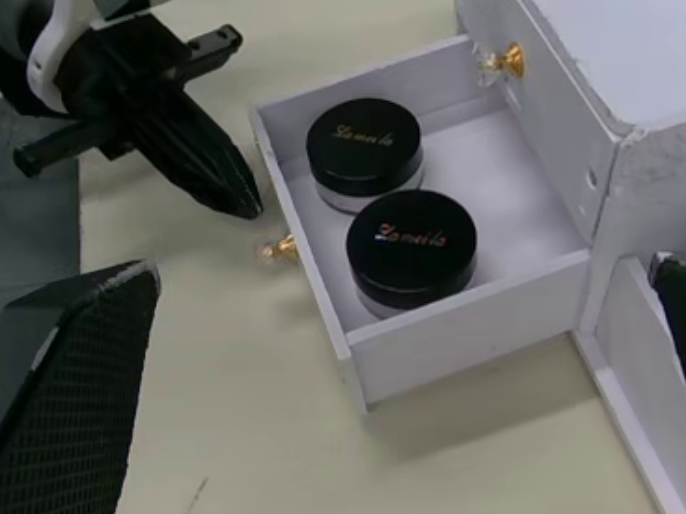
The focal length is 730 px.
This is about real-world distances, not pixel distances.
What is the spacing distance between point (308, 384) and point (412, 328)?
0.066 m

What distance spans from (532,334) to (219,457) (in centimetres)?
13.0

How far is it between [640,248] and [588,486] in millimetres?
89

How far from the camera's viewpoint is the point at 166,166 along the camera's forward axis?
321 millimetres

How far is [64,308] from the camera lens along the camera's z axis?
7.4cm

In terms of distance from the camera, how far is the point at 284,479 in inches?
10.86

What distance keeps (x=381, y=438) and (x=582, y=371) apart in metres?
0.085

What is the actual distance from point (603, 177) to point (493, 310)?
0.198 ft

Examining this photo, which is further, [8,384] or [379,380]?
[379,380]

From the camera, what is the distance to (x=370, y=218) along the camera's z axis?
29.4cm

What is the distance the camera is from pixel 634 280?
0.801 feet

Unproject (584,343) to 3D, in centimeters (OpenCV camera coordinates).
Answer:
(9.6, 3.4, 29.1)

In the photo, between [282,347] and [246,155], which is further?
[246,155]

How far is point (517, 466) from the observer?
27.3 cm

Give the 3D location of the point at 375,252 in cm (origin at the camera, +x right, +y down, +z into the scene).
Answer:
(1.3, -0.2, 28.5)

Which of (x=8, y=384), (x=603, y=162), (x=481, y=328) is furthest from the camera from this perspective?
(x=481, y=328)

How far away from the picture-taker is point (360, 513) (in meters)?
0.267

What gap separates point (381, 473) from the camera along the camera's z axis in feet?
0.903

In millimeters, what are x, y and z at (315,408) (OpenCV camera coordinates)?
(-11, 60, 292)

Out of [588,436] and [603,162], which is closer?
[603,162]

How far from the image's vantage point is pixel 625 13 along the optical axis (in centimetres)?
24.1

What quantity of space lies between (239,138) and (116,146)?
2.89 inches

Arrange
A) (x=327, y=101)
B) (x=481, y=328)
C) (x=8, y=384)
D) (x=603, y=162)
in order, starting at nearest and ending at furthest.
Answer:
(x=8, y=384), (x=603, y=162), (x=481, y=328), (x=327, y=101)
